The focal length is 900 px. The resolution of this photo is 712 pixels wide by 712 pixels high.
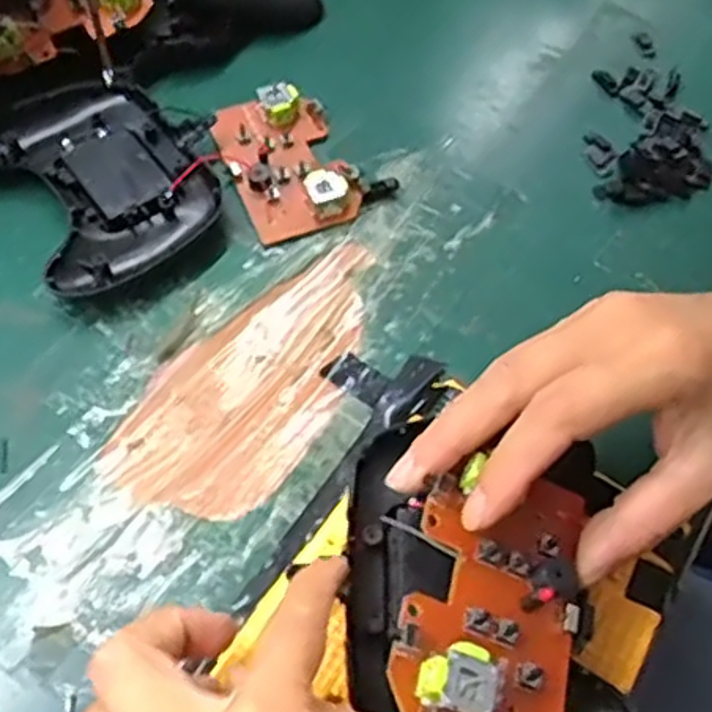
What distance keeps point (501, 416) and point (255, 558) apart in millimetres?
119

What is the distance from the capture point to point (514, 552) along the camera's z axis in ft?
0.97

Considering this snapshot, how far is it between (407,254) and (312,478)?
0.407 ft

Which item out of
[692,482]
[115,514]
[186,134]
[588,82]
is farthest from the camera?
[588,82]

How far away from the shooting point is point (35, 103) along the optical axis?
472 mm

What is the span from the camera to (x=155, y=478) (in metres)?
0.37

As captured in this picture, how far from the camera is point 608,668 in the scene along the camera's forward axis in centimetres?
31.7

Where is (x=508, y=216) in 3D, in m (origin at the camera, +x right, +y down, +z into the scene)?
(0.076, -0.070, 0.447)

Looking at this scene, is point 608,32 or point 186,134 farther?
point 608,32

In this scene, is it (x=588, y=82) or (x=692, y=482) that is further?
(x=588, y=82)

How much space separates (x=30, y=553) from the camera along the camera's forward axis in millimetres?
349

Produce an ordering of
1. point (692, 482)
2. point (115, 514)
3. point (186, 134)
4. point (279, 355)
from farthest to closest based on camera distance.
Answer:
point (186, 134) → point (279, 355) → point (115, 514) → point (692, 482)

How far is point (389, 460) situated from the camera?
336 millimetres

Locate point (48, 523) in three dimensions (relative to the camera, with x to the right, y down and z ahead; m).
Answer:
(-0.117, 0.064, 0.356)

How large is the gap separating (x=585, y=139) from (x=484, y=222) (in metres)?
0.08

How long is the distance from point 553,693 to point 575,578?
0.114 feet

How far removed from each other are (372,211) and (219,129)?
0.09 metres

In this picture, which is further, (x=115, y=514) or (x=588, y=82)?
(x=588, y=82)

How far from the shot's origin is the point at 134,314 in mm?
410

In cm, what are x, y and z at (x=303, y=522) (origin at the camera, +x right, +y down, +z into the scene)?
(-2.0, 6.4, 35.9)

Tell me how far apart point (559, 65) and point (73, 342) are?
12.33 inches

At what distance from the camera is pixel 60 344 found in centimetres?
40.1

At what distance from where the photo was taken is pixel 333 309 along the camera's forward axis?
414 millimetres
